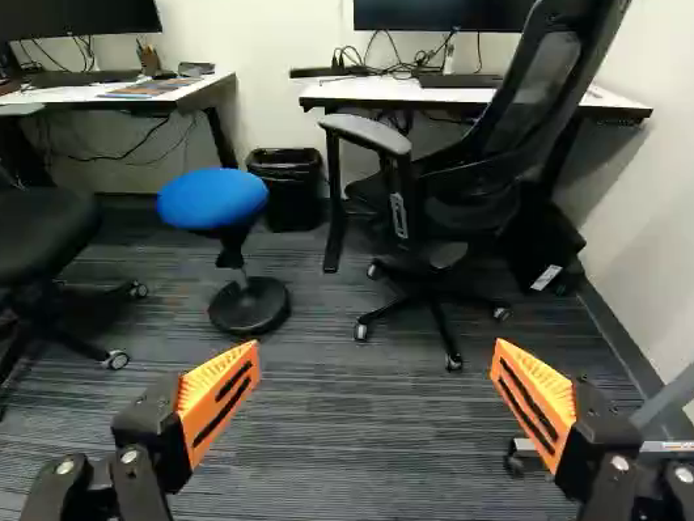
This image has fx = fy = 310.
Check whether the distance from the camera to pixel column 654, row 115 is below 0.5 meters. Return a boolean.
false

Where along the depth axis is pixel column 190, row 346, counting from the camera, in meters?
1.231

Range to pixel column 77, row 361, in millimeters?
1188

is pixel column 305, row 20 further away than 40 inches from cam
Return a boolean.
true

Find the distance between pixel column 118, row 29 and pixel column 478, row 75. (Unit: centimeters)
152.5

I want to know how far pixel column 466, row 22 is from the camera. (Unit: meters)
1.167

